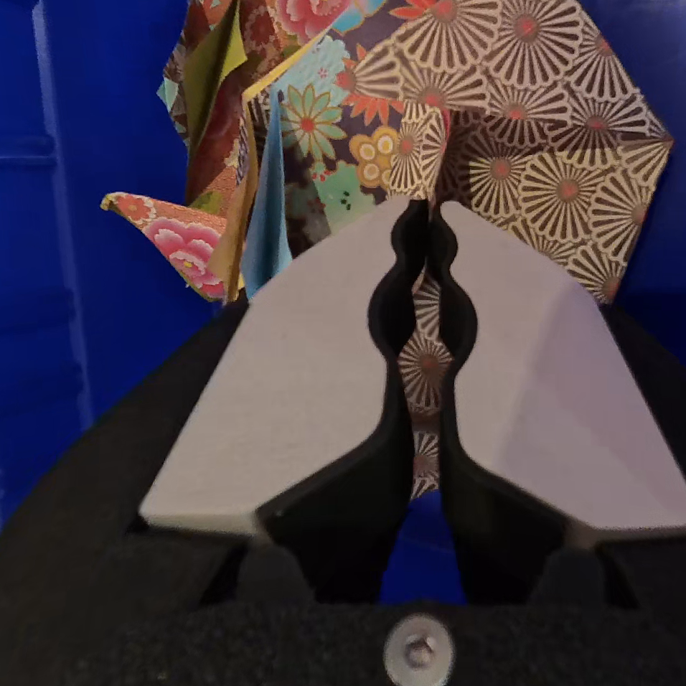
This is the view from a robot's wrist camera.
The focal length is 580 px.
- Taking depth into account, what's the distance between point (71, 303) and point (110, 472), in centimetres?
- ~13.3 cm.
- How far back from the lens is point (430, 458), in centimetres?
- ~15.8 cm.
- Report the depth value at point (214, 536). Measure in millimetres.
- ~69 mm.
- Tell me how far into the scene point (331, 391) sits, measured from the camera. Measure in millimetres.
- ~81 mm.
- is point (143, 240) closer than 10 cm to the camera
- No.
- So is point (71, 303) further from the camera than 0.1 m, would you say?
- Yes.
